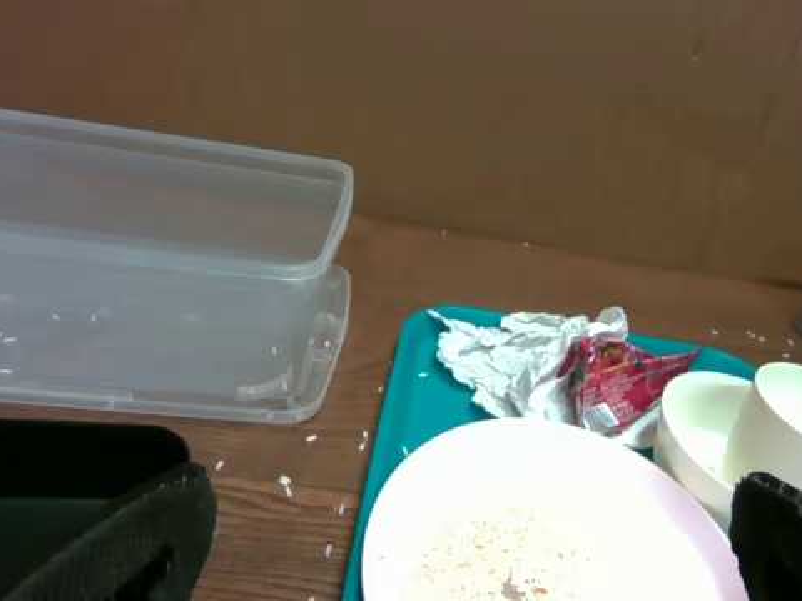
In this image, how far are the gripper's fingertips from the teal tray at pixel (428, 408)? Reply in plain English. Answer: Looks like 261mm.
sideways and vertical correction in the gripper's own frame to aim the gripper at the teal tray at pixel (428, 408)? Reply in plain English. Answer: You'd move 31mm to the left and 144mm down.
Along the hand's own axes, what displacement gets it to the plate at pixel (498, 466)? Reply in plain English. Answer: It's 13mm to the right, 149mm down and 167mm forward.
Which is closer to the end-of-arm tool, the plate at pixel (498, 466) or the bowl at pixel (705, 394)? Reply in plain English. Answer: The answer is the plate.
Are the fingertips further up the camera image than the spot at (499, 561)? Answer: Yes.
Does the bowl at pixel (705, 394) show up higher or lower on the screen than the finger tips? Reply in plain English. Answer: The bowl at pixel (705, 394) is higher in the image.
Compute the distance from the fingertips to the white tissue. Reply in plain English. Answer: approx 299mm
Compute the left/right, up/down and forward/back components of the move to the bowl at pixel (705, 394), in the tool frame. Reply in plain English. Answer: In the end effector's own frame, reaching the bowl at pixel (705, 394) takes a move of 151mm to the right, 139mm down and 223mm forward.
